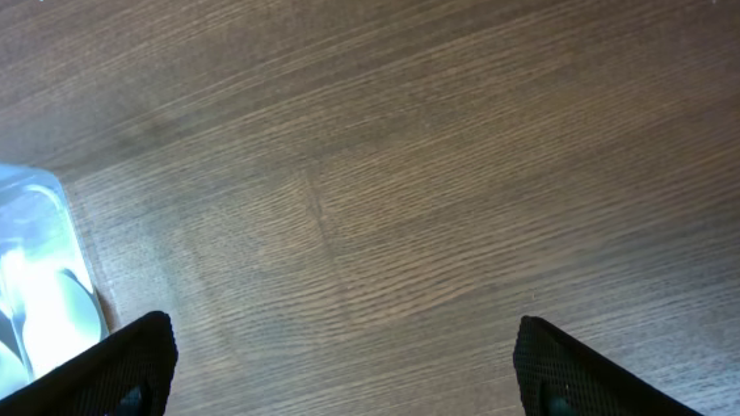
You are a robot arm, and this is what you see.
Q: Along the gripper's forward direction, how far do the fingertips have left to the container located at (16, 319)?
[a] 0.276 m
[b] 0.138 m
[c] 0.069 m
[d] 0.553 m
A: [b] 0.138 m
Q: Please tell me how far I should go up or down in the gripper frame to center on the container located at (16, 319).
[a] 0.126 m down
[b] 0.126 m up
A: [a] 0.126 m down
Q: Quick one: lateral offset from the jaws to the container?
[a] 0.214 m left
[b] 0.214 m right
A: [a] 0.214 m left
